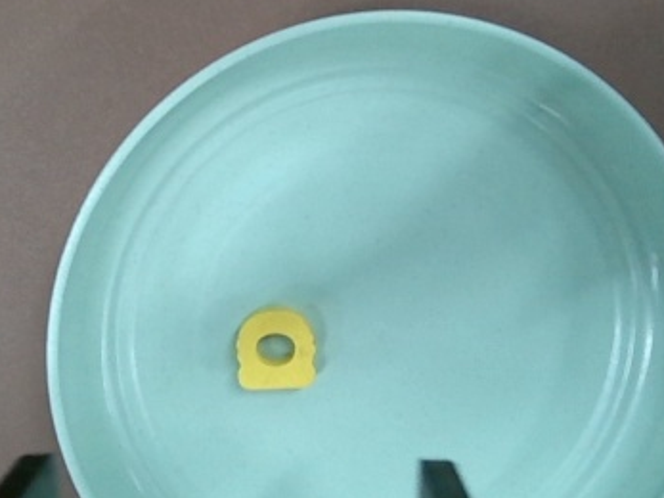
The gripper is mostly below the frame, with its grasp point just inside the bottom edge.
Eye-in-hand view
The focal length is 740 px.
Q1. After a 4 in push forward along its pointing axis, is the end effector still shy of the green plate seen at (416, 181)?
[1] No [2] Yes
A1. 1

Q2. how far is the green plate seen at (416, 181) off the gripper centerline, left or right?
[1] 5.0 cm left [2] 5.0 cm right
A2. 2

